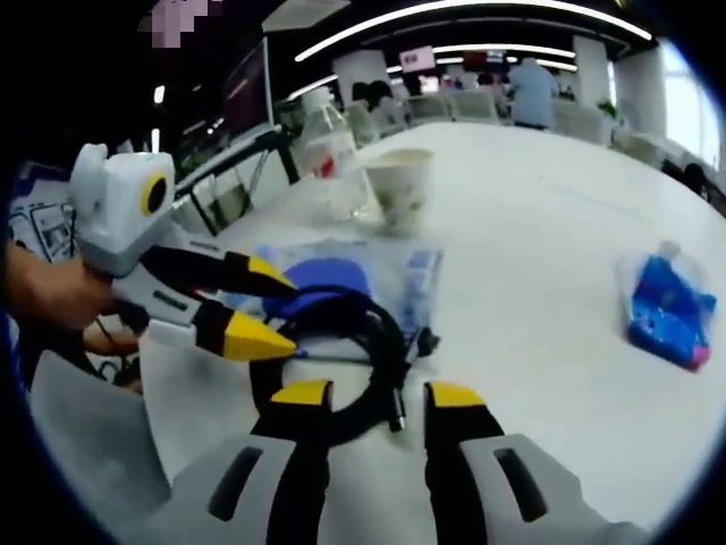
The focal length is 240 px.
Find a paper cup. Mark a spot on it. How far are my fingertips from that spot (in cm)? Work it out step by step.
Where the fingertips would meet: at (393, 374), depth ≈ 12.8 cm
Paper cup: at (399, 175), depth ≈ 20.4 cm
Forward = object depth − fingertip depth = 20.4 − 12.8 = 7.6 cm
Right of the fingertips ≈ 1.3 cm
Down from the fingertips ≈ -14.7 cm
Distance = √(forward² + right² + down²) = √(7.6² + 1.3² + (-14.7)²) = 16.6 cm
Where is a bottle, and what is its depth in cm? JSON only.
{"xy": [329, 156], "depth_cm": 25.1}
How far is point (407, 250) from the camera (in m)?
0.21
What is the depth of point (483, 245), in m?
0.22
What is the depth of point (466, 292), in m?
0.18
